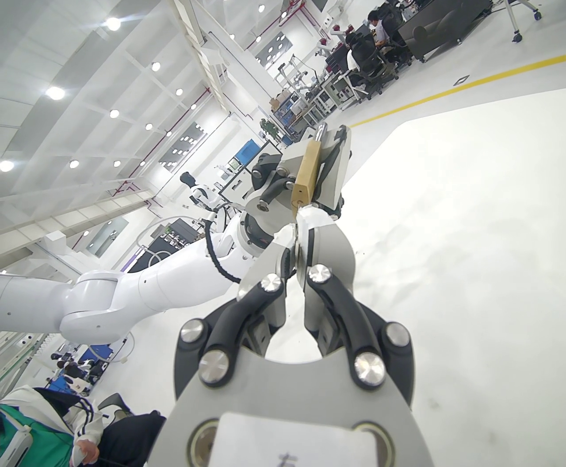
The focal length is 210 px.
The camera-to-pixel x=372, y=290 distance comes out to 29 centimeters.
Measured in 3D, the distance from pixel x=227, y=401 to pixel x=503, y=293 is 25 centimeters.
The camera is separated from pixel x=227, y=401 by 6 centimeters.
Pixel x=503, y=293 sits 18 centimeters from the camera.
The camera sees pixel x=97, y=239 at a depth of 474 centimeters.
